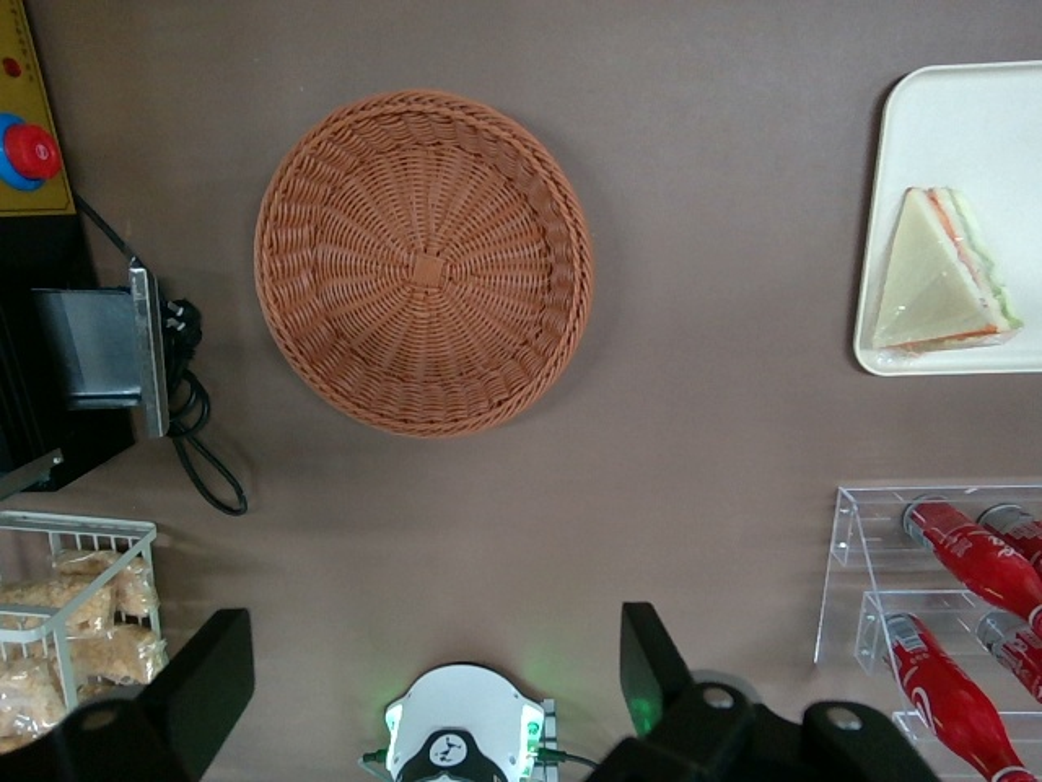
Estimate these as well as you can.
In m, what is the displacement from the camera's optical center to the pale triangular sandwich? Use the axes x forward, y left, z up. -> 0.515, -0.342, 0.080
